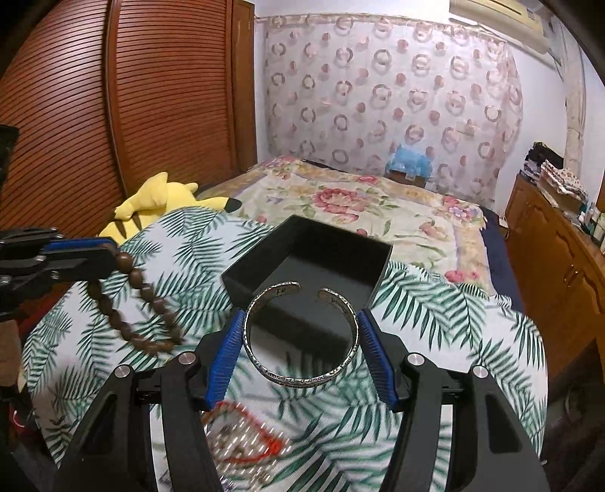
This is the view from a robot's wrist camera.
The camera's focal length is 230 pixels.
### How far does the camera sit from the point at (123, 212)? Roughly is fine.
Seen from the camera, the point at (123, 212) lies at a depth of 55 centimeters.

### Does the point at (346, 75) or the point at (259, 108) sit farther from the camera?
As for the point at (346, 75) and the point at (259, 108), the farther away is the point at (259, 108).

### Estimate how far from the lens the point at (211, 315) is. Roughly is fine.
From where the picture was taken, the point at (211, 315) is about 24 centimeters away.

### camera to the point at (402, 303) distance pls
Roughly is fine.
In this image, the depth of the point at (402, 303) is roughly 25 centimeters.

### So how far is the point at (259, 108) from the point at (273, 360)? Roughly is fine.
The straight-line distance between the point at (259, 108) and the point at (273, 360) is 241 centimeters.

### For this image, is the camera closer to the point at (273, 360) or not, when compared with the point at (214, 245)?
yes

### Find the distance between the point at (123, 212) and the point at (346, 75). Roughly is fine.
The actual distance between the point at (123, 212) and the point at (346, 75) is close to 189 centimeters.

